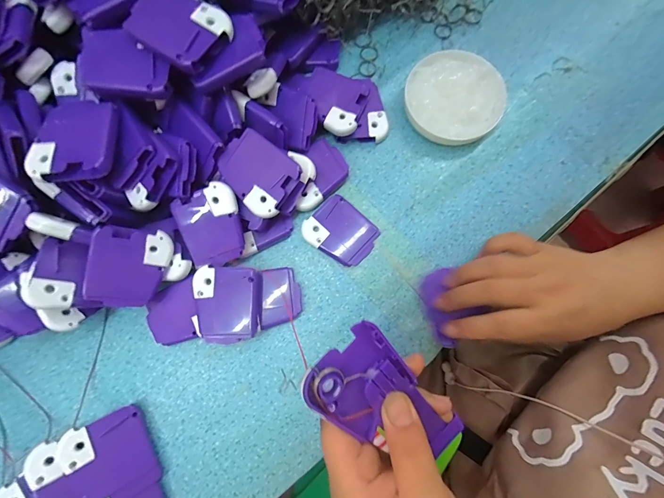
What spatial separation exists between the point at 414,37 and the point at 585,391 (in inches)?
14.14

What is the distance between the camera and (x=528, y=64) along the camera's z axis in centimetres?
30.7

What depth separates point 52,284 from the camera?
221mm

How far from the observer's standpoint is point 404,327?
0.873 feet

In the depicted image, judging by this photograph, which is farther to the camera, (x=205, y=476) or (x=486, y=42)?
(x=486, y=42)

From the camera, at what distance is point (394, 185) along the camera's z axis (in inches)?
11.37

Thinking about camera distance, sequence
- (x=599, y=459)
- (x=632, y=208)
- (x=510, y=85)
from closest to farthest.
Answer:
(x=599, y=459) → (x=510, y=85) → (x=632, y=208)

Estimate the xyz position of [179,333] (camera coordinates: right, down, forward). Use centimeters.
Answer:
(-13.0, 7.3, 26.1)

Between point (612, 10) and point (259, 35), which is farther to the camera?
point (612, 10)

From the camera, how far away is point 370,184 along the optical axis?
11.41 inches

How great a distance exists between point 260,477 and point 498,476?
18.9 centimetres

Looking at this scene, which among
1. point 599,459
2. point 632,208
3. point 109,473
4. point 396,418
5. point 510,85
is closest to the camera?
point 396,418

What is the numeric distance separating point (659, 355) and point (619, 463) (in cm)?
8.0

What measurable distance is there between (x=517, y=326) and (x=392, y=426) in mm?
130

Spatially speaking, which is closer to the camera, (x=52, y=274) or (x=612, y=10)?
(x=52, y=274)

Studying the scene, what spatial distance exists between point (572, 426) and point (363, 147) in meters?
0.281

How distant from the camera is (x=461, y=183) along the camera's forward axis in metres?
0.288

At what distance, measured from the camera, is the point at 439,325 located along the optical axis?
258mm

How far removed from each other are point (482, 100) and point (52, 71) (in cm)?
36.6

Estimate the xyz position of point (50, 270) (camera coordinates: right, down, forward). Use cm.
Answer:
(-20.4, 1.6, 22.1)

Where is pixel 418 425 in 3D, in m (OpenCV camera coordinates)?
(0.047, 0.095, 0.164)

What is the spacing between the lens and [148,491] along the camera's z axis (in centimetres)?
23.5

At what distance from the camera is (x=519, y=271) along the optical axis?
0.766ft
